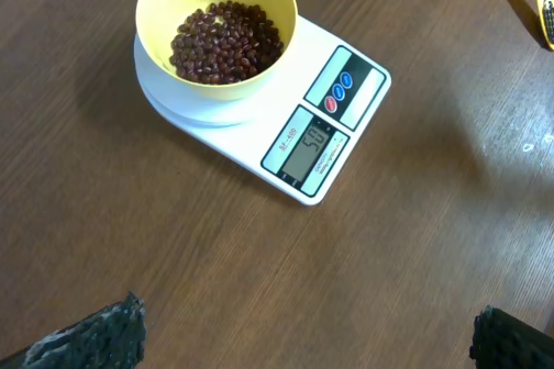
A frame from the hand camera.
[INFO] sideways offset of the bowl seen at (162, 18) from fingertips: 122 mm left
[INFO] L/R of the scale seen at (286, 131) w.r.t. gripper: Left
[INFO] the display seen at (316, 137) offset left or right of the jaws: 1 mm right
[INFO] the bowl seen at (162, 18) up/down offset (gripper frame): 77 mm up
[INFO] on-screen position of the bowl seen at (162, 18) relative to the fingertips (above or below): Above
